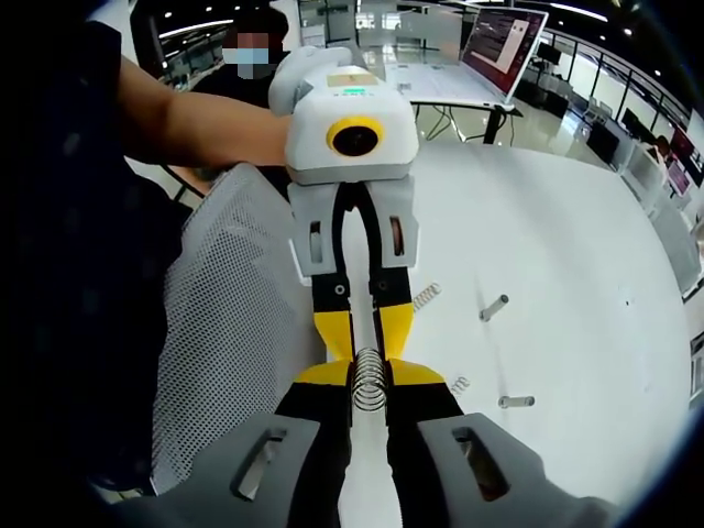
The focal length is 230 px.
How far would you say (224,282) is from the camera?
19.6 cm

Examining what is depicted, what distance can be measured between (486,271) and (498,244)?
0.06m

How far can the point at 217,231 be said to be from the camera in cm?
19.1

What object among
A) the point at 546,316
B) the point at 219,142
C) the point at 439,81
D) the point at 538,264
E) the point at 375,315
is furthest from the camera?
the point at 439,81

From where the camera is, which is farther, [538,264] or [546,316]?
[538,264]

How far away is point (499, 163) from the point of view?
1.478 feet

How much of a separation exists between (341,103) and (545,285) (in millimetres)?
367

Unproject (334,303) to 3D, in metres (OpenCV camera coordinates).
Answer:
(-0.015, 0.023, 0.130)

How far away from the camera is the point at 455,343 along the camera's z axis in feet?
0.83

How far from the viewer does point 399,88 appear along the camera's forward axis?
1.241 ft

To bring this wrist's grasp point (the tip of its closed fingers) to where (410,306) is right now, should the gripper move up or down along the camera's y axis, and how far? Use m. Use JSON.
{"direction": "up", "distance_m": 0.036}

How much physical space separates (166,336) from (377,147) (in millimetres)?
203

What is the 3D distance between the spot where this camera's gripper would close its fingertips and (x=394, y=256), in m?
0.07

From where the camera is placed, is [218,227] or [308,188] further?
[218,227]

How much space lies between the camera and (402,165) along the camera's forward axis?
12.8 centimetres

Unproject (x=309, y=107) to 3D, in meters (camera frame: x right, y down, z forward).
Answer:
(-0.023, -0.069, 0.086)

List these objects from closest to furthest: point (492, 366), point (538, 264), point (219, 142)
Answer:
point (219, 142)
point (492, 366)
point (538, 264)

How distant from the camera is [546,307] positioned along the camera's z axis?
0.26 m

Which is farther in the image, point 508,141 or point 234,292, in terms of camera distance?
point 508,141

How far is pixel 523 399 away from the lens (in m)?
0.16

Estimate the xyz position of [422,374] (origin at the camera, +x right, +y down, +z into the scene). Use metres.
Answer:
(0.026, 0.048, 0.088)

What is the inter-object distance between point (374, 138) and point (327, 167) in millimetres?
34

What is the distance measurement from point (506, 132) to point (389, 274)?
9.870ft

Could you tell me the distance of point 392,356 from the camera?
127 millimetres

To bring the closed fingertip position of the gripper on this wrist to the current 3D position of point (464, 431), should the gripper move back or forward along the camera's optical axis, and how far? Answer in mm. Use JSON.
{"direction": "back", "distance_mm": 75}

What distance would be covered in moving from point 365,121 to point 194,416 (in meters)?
0.24

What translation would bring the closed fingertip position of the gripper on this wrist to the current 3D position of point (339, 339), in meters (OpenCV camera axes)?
(-0.016, -0.017, 0.003)
